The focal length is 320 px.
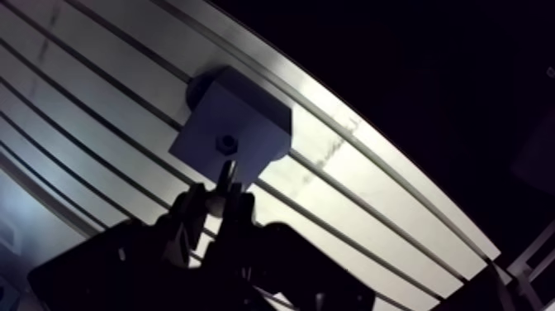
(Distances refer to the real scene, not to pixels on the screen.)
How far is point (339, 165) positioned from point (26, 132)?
410 millimetres

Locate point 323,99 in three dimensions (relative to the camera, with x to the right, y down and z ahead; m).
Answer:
(0.047, -0.062, 0.300)

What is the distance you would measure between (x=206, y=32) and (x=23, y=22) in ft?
0.81

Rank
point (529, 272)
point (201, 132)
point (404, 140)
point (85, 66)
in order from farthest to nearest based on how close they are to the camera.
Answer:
1. point (529, 272)
2. point (404, 140)
3. point (85, 66)
4. point (201, 132)

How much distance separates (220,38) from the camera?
0.934 feet

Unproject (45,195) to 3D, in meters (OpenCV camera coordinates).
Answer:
(-0.337, 0.046, 0.377)

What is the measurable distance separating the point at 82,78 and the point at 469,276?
59.8cm

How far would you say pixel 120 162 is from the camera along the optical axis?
346 mm

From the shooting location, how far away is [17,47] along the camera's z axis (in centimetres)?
28.1

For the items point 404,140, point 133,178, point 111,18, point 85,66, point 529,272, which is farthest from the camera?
point 529,272

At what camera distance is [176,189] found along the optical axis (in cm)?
35.8

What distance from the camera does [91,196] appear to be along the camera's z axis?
14.69 inches

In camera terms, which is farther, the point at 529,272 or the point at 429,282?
the point at 529,272

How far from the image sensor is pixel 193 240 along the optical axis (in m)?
0.15

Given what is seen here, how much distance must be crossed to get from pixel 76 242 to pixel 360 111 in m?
0.44

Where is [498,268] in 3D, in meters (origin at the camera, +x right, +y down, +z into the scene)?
(1.519, 0.705, 1.665)

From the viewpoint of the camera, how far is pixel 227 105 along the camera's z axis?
23.6 centimetres

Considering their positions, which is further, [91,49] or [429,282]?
[429,282]

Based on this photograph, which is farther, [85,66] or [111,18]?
[85,66]

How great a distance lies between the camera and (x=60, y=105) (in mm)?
316

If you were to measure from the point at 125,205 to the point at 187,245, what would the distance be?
0.28 meters

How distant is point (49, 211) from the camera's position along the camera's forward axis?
0.38 meters

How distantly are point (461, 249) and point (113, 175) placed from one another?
475 millimetres
